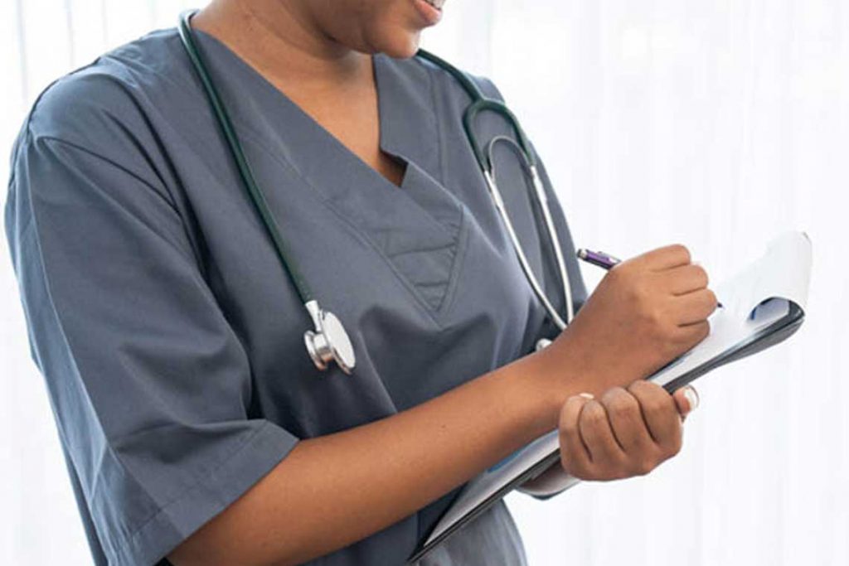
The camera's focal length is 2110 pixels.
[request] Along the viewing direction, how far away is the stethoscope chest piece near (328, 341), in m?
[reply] About 1.61 m
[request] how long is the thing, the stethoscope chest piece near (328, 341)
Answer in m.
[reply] About 0.06 m
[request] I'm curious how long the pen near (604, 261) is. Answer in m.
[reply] About 0.13 m
